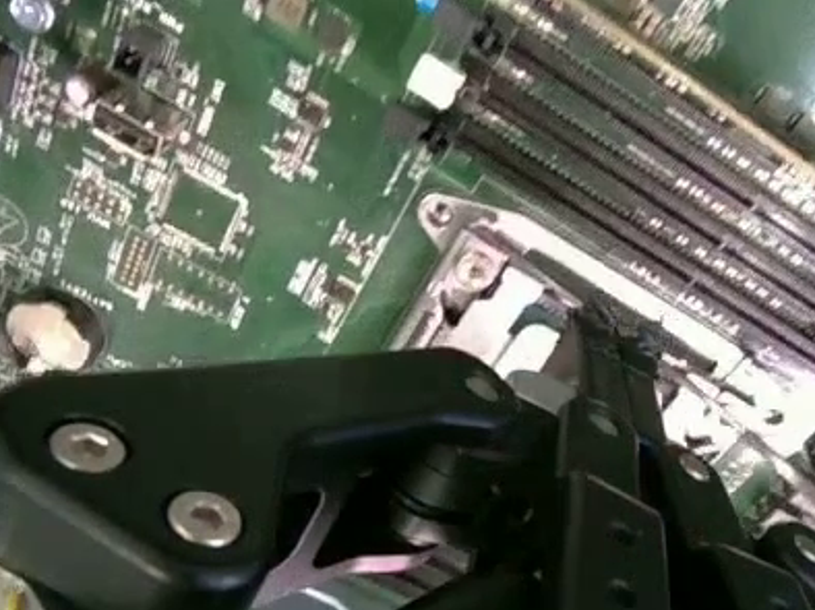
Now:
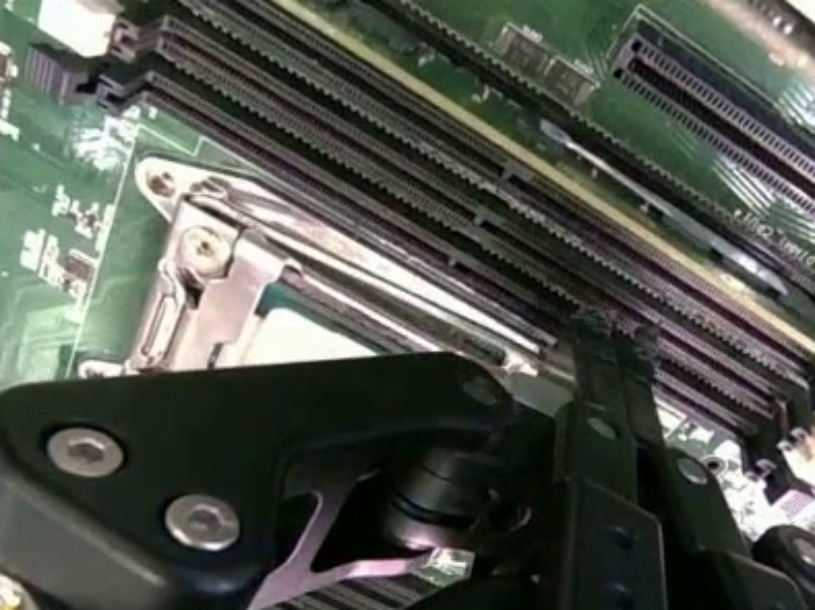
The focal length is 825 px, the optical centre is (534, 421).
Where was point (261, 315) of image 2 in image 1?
[513, 333]
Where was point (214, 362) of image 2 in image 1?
hidden
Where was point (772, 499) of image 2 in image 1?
out of view
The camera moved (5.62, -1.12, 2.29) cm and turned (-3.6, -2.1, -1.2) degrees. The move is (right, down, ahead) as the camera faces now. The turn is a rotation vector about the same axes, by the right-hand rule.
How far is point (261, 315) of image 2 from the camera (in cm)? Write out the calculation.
Same point in image 1: (513, 333)
Lens distortion: small
Without the rotation = (513, 333) rotated by (3.6, 2.1, 1.2) degrees = (546, 280)
Disparity in x = 546 − 261 = 285 px
Pixels from centre = 546 − 534 = 12 px
Depth = (focal length × move right − pixels from centre × move ahead) / disparity = (825 × 5.62 − 12 × 2.29) / 285 = (4636.5 − 27.48) / 285 = 4609.02 / 285 = 16.2 cm
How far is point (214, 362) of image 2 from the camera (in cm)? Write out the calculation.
Same point in image 1: hidden, so can't triangulate
Depth by eye ≈ 16.9 cm
